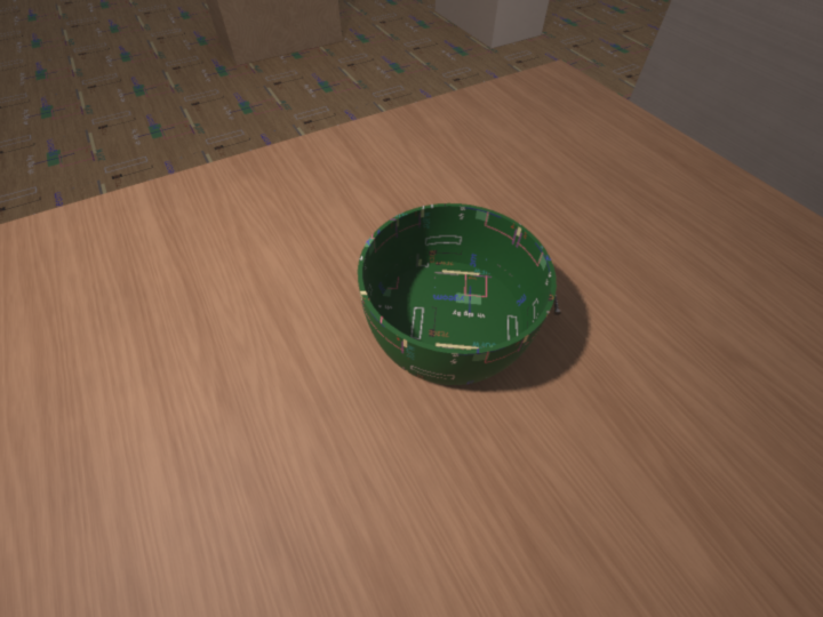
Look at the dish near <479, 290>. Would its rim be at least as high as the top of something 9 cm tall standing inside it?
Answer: No.
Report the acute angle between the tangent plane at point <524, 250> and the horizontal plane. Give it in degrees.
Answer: 88 deg.
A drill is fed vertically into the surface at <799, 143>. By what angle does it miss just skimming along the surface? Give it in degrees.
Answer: 0 deg.
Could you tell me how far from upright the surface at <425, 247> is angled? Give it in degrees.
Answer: 11 deg.
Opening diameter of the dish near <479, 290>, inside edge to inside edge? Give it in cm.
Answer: 13 cm.
